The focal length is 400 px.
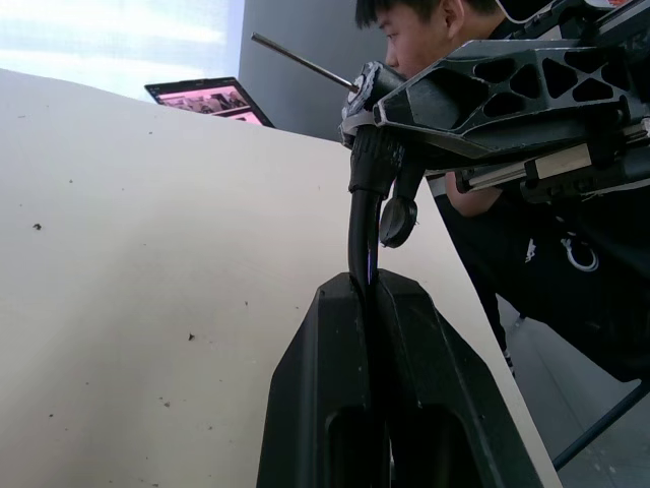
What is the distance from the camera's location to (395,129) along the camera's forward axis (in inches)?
3.42

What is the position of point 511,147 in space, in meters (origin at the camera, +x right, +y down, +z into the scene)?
(0.042, -0.022, 0.091)

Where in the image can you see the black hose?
(361,218)

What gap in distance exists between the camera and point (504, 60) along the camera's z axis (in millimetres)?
91

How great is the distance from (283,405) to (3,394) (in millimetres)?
151

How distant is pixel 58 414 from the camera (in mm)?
149

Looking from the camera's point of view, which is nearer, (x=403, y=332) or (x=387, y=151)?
(x=403, y=332)

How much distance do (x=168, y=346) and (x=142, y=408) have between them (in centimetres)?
3.4

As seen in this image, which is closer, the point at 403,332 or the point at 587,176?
the point at 403,332

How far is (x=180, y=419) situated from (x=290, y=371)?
0.381 ft

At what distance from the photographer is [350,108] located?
9.6 centimetres

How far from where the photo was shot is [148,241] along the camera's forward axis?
9.96 inches

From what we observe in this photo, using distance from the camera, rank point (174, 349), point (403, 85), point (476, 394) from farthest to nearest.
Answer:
point (174, 349), point (403, 85), point (476, 394)

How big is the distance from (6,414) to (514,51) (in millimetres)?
201

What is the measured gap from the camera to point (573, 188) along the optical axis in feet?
0.38

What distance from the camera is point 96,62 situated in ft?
2.92

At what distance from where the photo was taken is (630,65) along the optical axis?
0.10 m

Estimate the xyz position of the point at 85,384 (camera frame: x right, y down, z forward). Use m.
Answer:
(-0.098, 0.058, 0.161)
